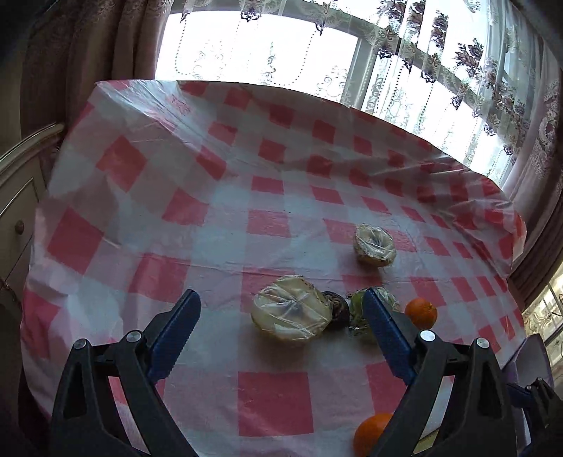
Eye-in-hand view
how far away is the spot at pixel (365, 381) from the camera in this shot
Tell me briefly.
Maybe 15.0cm.
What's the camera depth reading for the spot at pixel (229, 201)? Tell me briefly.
Maybe 31.5cm.
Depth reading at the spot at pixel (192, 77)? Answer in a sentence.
That's 46.2cm.
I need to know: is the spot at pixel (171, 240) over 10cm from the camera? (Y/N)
Y
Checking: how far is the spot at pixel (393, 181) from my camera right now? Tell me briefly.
52.7cm.
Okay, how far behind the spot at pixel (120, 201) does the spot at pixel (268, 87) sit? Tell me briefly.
Estimated 23.9cm.
